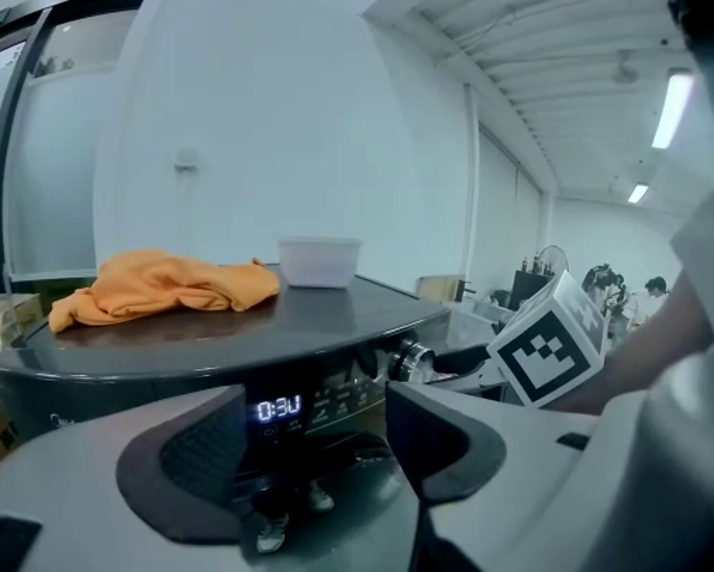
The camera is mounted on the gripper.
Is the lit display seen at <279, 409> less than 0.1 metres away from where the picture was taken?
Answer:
no
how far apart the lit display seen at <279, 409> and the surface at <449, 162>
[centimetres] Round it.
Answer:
180 centimetres
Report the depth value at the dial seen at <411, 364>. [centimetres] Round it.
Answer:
26 centimetres
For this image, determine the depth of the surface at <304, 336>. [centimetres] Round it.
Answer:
21 centimetres
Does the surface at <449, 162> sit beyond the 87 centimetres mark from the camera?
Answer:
yes
